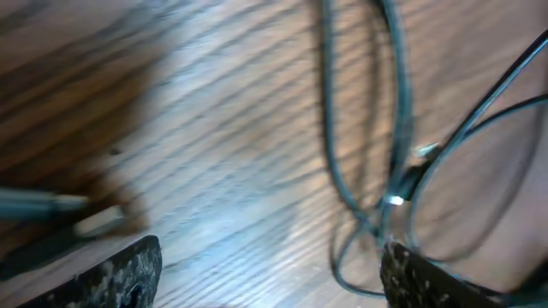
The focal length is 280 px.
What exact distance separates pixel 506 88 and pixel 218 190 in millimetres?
214

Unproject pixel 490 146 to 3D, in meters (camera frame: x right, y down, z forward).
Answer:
(0.167, -0.006, 0.213)

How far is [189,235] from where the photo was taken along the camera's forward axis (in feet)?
0.370

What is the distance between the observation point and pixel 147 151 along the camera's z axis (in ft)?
0.310

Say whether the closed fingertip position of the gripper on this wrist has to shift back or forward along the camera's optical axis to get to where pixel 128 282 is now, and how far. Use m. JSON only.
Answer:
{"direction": "back", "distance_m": 0.020}

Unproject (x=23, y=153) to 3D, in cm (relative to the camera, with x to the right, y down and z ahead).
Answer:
(-7.2, 0.0, 7.8)

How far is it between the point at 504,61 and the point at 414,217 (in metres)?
0.120

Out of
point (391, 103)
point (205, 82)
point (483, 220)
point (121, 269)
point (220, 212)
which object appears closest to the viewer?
point (121, 269)

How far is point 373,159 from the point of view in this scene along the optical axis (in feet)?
0.498

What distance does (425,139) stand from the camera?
0.556 feet

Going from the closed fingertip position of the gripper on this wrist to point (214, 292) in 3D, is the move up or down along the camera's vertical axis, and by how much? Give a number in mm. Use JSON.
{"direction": "down", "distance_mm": 30}

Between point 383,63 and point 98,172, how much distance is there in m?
0.127

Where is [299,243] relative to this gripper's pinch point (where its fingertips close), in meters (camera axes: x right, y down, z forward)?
(0.014, 0.013, 0.050)

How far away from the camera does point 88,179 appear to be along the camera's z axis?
0.290 ft

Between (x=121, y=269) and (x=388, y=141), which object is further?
(x=388, y=141)

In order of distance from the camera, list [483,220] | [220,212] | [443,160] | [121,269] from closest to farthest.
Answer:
[121,269]
[220,212]
[443,160]
[483,220]

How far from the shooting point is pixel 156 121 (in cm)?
9.3

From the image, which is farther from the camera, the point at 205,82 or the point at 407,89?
the point at 407,89

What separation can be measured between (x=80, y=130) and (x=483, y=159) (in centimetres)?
25.8

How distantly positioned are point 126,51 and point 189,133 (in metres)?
0.032

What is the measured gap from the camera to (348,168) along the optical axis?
0.475 ft

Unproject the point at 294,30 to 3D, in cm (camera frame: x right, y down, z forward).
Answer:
(0.7, -4.7, 10.5)

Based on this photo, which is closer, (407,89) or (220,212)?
(220,212)

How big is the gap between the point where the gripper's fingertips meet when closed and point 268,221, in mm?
35

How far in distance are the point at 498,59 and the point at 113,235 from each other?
237mm

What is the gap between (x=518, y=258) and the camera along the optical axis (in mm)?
344

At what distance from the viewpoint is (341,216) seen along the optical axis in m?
0.155
